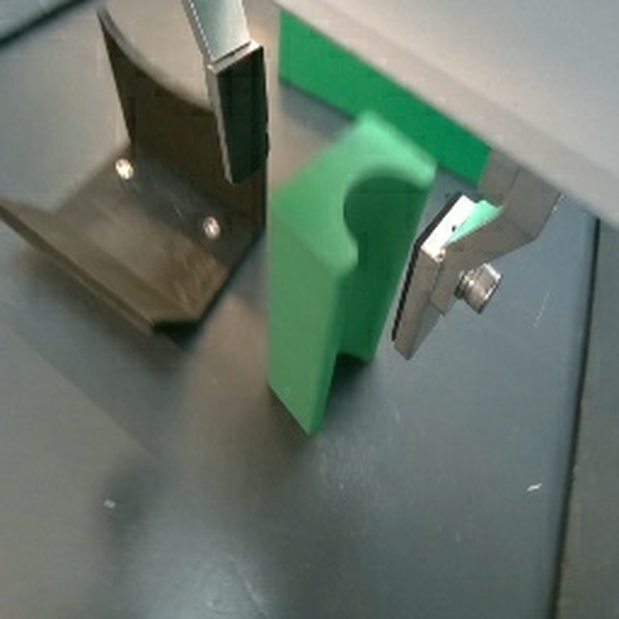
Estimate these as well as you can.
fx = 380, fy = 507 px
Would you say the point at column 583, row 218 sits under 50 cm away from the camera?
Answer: yes
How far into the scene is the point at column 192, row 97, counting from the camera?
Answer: ~22.5 cm
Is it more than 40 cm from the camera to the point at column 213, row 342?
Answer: no
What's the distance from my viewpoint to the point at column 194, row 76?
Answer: ~33.4 cm
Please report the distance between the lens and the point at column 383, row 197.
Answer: ~15.0 cm
